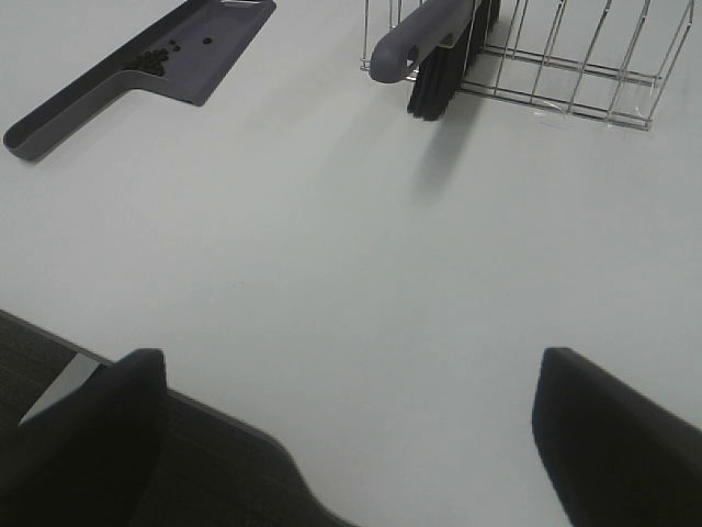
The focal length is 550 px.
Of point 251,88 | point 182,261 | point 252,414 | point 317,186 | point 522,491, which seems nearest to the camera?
point 522,491

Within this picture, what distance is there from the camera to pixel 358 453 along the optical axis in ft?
1.138

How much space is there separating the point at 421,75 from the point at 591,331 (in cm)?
28.9

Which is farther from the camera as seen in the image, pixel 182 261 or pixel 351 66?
pixel 351 66

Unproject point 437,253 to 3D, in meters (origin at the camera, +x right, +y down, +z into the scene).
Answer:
(0.070, 0.007, 0.447)

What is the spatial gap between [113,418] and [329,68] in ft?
1.880

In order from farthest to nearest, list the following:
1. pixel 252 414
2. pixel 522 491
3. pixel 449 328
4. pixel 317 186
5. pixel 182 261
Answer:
pixel 317 186
pixel 182 261
pixel 449 328
pixel 252 414
pixel 522 491

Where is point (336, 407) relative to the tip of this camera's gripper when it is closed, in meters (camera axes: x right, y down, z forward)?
(-0.010, 0.078, 0.246)

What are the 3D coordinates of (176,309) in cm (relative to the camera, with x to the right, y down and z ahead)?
(-13.2, 4.9, 41.7)

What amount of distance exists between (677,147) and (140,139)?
0.515 metres

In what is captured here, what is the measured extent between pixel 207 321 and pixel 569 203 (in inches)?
12.56

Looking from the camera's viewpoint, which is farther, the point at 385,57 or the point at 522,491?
the point at 385,57

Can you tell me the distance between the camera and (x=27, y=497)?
6.8 centimetres

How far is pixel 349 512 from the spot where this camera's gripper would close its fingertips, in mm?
241

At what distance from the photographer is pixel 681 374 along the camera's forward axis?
37.8 centimetres

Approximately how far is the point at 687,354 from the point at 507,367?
12.7 centimetres

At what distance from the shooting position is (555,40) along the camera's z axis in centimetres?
64.1

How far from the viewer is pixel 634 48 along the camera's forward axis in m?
0.628

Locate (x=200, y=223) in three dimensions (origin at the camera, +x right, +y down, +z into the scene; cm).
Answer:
(-12.9, -1.8, 47.2)

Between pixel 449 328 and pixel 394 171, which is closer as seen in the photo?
pixel 449 328

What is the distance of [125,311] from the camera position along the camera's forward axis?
41.7 centimetres

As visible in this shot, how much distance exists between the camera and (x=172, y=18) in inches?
26.29

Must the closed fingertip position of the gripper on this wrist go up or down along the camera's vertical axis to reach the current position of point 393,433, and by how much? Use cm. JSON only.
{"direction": "down", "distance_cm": 9.0}

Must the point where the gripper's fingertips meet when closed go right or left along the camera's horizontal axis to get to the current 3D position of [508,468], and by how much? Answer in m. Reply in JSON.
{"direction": "right", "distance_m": 0.097}

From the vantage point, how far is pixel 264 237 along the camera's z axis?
18.14 inches

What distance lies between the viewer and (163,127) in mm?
554

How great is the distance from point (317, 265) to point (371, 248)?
0.047 m
